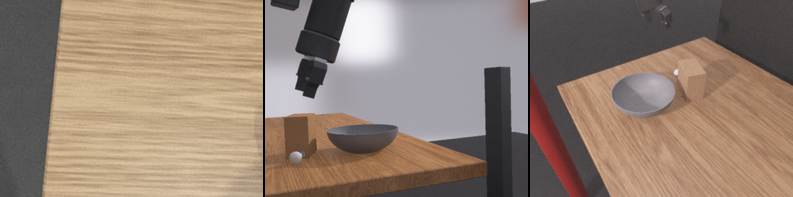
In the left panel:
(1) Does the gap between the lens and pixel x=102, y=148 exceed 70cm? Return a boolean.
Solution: False
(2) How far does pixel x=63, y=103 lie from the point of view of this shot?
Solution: The z-distance from the camera to pixel x=63, y=103 is 29cm.
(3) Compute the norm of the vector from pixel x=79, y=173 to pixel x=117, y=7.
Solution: Taking depth into account, pixel x=79, y=173 and pixel x=117, y=7 are 12cm apart.
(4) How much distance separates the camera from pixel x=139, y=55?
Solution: The depth of pixel x=139, y=55 is 29cm.
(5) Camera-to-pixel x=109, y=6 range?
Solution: From where the picture was taken, pixel x=109, y=6 is about 30cm away.
